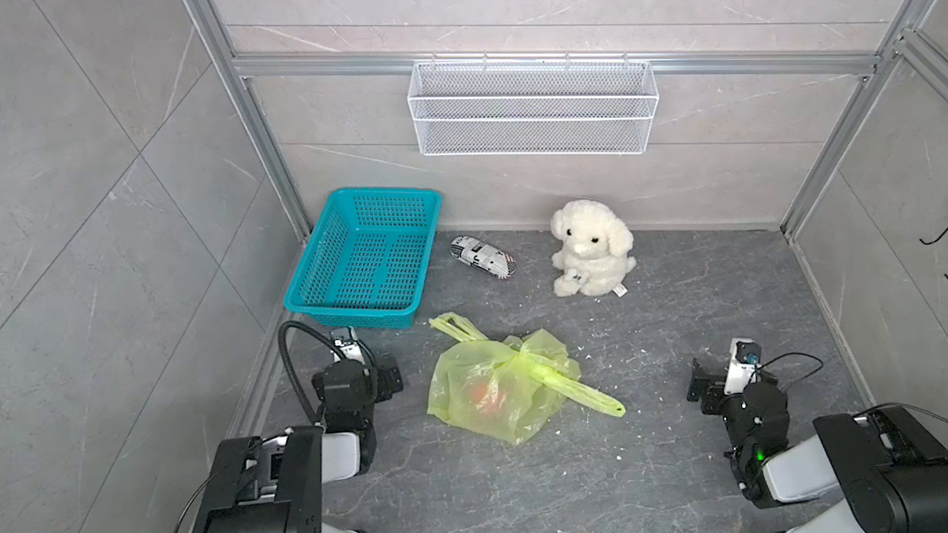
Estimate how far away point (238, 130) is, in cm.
100.9
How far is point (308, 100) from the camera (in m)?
1.006
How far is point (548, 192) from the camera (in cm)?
118.8
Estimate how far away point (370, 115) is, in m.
1.036
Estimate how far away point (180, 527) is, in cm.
41.6
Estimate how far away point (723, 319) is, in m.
1.072
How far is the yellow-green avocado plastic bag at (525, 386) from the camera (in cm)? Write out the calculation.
Edge pixels: (432, 369), (618, 403)
Physical size ≈ 32.4 cm
Size in the image = √((618 − 432)² + (403 − 369)²) = 189 px
Focal length ≈ 510 px
Depth = focal length × physical size / size in the image = 510 × 32.4 / 189 = 87.4 cm
